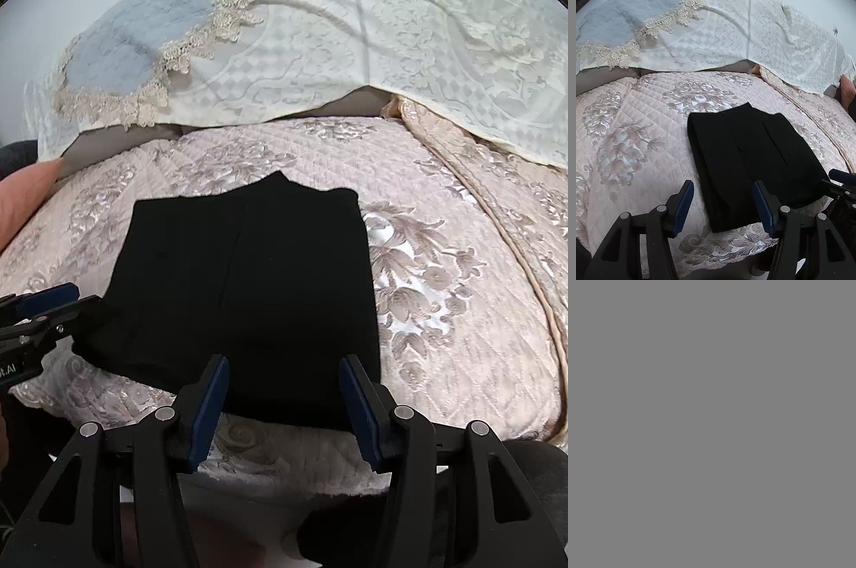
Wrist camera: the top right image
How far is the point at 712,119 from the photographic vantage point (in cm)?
21.1

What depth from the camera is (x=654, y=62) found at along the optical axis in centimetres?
44.0

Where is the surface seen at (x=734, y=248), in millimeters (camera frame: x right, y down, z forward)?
(21, 133, 120)

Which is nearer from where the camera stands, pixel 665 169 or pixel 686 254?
pixel 686 254

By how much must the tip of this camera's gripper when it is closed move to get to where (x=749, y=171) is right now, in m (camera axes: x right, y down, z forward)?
(0.036, -0.004, 0.029)

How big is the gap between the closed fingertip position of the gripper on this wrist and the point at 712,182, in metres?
0.020

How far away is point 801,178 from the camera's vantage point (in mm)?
155

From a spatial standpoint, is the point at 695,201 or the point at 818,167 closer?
the point at 695,201

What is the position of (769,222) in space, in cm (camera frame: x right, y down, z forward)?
(3.2, 5.0, 6.4)

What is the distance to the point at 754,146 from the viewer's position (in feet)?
0.617

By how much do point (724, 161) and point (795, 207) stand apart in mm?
115

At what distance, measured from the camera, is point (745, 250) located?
0.121 m

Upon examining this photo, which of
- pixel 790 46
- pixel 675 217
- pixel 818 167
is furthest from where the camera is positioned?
pixel 790 46

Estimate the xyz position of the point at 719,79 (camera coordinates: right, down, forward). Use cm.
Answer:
(1.0, -22.0, 44.6)

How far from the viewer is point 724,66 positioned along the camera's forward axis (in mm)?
512

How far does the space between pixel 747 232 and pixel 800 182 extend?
9.9cm

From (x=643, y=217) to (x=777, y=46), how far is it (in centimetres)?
77.0

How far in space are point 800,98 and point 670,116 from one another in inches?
19.63

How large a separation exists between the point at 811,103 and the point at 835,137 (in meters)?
0.210

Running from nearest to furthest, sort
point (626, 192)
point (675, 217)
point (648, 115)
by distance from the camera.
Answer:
1. point (675, 217)
2. point (626, 192)
3. point (648, 115)

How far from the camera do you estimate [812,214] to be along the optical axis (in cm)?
15.7

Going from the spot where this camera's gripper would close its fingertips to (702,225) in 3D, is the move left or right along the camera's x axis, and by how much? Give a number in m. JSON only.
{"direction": "left", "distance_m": 0.022}

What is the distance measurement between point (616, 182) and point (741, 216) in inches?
6.91

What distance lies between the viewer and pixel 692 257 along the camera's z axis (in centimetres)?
10.6

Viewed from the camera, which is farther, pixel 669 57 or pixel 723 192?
pixel 669 57

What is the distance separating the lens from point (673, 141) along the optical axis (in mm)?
212

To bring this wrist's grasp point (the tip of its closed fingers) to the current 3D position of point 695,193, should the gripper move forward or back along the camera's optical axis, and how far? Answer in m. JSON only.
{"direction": "forward", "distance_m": 0.027}
